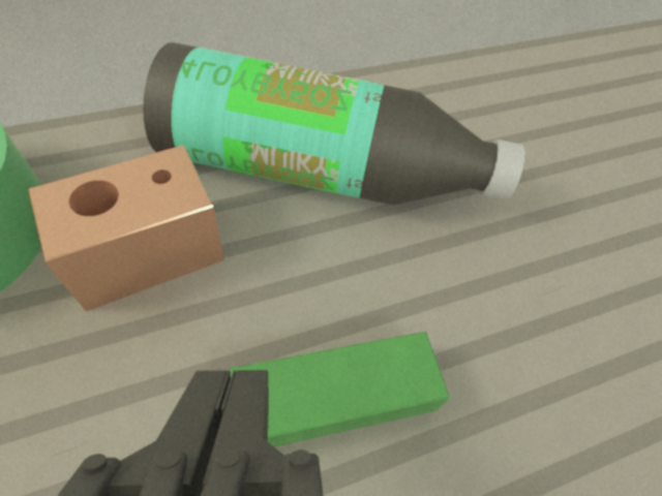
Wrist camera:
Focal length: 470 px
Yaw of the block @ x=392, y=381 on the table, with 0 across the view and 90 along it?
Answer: 13°
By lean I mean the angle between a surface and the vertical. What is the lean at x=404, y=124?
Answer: 66°
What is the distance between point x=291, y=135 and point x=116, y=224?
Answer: 9 cm
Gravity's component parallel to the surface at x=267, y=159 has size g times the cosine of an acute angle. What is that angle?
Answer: 5°
